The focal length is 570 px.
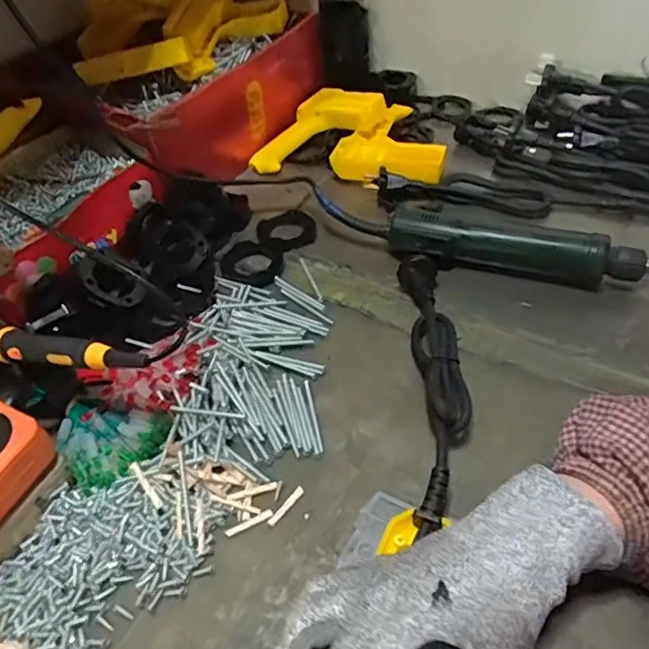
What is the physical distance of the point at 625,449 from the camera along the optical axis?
293 millimetres

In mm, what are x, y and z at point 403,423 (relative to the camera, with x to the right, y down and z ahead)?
(56, 71, 411)

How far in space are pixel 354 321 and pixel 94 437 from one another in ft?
0.72

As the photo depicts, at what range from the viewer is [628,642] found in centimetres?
30.5

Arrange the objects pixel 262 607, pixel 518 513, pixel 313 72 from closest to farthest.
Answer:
pixel 518 513
pixel 262 607
pixel 313 72

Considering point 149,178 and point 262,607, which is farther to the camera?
point 149,178

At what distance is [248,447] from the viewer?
40.7cm

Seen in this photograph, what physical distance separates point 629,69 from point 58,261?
622 mm

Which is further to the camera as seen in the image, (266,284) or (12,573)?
(266,284)

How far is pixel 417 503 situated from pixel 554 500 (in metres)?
0.10

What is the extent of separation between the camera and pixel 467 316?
476 millimetres

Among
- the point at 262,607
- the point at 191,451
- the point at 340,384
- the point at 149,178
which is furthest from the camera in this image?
the point at 149,178

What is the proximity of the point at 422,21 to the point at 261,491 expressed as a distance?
26.76 inches

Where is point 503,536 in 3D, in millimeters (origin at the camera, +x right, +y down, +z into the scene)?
(87, 103, 279)

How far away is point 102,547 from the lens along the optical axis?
1.187ft

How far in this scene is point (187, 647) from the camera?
12.73 inches

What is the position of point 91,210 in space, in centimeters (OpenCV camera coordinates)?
(-20.9, -10.2, 51.3)

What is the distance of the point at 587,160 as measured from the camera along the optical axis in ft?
1.91

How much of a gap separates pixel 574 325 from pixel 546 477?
0.20 m

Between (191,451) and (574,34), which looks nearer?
(191,451)

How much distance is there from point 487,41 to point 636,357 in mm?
456

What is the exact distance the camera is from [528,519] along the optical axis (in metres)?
0.28

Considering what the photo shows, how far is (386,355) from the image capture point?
459 mm
